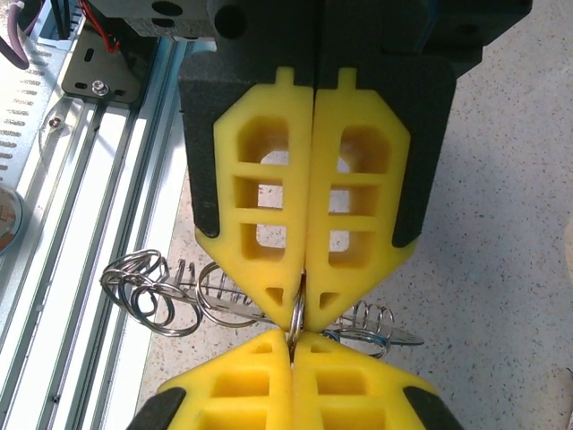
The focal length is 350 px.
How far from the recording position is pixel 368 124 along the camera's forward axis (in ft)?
0.235

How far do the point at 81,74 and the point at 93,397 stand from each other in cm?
27.8

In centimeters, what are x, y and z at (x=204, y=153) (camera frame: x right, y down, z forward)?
(-1.8, -1.4, 7.5)

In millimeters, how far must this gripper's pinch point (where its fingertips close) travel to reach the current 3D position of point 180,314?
213

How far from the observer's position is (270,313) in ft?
0.296

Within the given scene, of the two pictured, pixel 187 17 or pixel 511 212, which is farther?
pixel 511 212

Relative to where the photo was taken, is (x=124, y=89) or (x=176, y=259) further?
(x=124, y=89)

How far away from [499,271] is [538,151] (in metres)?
0.159

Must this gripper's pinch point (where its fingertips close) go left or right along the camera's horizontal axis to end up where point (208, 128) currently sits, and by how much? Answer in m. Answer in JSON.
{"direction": "left", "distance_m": 0.018}

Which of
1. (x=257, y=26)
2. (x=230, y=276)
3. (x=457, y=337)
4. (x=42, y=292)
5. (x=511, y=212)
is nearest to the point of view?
(x=257, y=26)

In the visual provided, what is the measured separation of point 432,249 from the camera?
33.6 centimetres

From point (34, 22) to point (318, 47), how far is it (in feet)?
1.330

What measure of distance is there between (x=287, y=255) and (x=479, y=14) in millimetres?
75

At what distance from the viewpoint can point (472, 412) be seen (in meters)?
0.295

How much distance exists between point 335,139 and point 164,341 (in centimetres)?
25.4

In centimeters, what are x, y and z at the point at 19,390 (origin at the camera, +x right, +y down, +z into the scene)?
(-19.3, 12.3, 24.9)

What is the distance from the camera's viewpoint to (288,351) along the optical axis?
78 millimetres

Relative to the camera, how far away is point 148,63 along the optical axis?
1.111 ft

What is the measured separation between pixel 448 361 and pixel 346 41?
315 mm

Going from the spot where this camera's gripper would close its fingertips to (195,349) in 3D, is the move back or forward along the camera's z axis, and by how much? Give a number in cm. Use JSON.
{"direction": "forward", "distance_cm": 18.3}

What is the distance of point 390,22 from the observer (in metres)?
0.065

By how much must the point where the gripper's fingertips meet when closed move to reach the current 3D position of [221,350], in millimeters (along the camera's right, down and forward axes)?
(-54, 71, 186)

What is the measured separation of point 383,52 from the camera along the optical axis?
67 mm

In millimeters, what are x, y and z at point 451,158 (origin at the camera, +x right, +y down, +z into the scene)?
(174, -64, 371)

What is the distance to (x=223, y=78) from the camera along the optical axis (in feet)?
0.229

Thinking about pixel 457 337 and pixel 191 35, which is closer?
pixel 191 35

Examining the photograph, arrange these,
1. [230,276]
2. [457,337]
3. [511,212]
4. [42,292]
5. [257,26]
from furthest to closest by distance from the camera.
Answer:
[511,212] → [457,337] → [42,292] → [230,276] → [257,26]
